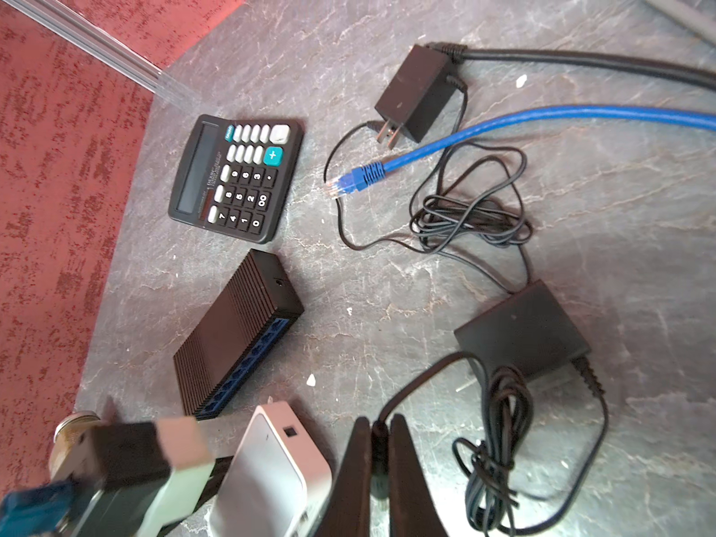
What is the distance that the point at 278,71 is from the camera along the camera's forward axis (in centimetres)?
35.5

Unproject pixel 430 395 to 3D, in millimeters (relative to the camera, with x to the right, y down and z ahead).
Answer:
(44, 71, 179)

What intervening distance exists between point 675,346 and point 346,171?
0.227 meters

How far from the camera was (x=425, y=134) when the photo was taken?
0.709 feet

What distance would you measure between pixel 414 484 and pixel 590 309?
0.130 metres

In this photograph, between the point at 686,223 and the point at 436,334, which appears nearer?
the point at 686,223

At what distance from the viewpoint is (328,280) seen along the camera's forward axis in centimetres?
24.6

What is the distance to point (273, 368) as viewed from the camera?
264 mm

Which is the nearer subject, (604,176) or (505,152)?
(604,176)

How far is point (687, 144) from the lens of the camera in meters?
0.129

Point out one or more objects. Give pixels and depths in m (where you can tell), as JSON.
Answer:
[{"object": "blue plug", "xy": [354, 179], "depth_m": 0.210}, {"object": "calculator", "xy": [236, 177], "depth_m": 0.319}, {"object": "thin black cord", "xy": [403, 388]}, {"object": "black adapter", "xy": [522, 330], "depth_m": 0.135}, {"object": "switch", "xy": [229, 334], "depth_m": 0.265}]

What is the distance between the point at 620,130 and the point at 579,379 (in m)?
0.120

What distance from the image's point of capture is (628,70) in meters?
0.147

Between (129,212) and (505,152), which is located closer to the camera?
(505,152)

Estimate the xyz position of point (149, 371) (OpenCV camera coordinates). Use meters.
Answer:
(-0.257, 0.119, 0.393)

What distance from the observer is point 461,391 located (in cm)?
17.0

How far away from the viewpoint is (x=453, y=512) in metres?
0.161

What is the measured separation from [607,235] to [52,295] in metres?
0.765
